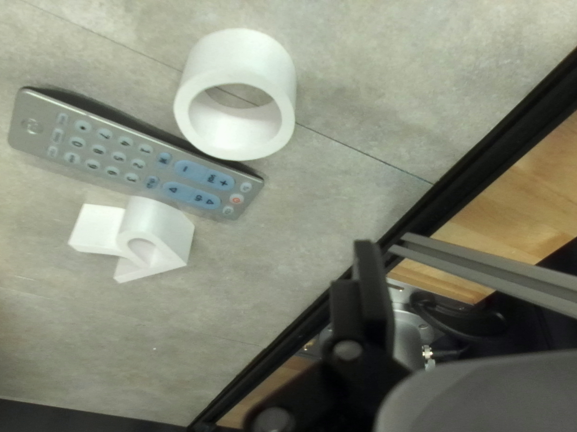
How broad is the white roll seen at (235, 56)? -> Edge to edge, the white roll seen at (235, 56) spans 6.1 centimetres.
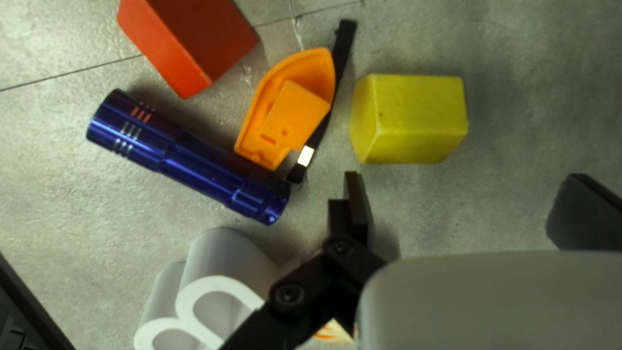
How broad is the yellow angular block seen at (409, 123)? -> Edge to edge, the yellow angular block seen at (409, 123) spans 5.0 centimetres.
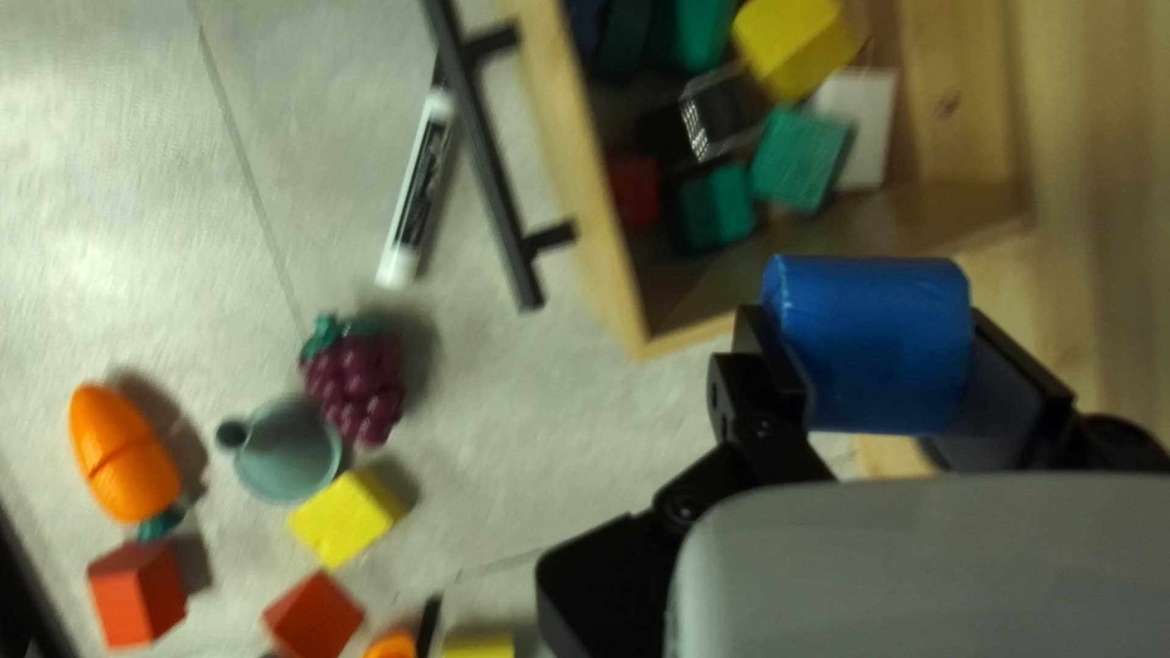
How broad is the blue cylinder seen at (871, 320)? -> Edge to edge, the blue cylinder seen at (871, 320) spans 3.7 centimetres.
